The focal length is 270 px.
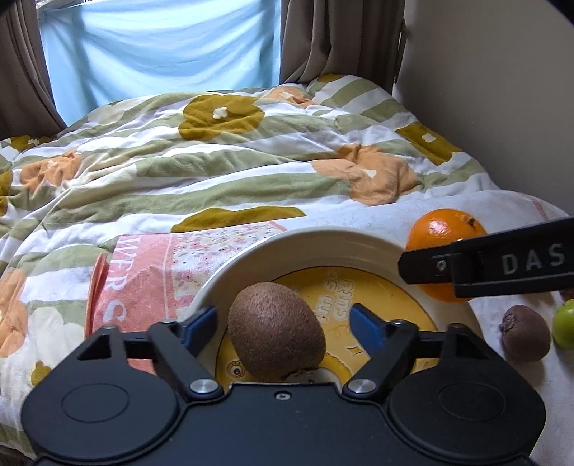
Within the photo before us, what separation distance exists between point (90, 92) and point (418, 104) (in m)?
1.645

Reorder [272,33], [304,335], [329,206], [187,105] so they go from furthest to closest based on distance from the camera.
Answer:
1. [272,33]
2. [187,105]
3. [329,206]
4. [304,335]

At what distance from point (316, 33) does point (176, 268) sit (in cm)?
110.6

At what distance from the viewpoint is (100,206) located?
20.75 inches

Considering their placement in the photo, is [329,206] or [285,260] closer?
[285,260]

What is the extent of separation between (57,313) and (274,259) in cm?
46.5

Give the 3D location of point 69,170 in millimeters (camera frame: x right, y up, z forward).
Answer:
(-622, 227, 570)

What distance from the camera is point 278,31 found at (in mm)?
972

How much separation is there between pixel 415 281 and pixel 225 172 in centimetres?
56.8

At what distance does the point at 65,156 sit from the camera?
60.3 cm

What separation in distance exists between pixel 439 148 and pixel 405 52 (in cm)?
73.5

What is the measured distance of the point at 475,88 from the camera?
0.721 m

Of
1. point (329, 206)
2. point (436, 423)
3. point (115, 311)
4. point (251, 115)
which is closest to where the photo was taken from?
point (436, 423)

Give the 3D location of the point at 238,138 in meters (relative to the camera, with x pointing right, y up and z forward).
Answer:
(-0.121, 0.299, 0.677)

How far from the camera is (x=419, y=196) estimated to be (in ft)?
1.975

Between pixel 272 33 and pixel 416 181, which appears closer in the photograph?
pixel 416 181

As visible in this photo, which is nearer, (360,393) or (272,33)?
(360,393)

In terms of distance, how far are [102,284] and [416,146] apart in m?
0.913

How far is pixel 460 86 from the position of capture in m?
0.789

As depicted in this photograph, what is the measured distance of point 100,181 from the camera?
0.543 meters

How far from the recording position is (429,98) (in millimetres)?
980

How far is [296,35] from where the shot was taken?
0.878m

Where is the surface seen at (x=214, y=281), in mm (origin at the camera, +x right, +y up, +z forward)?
(-43, -20, 164)
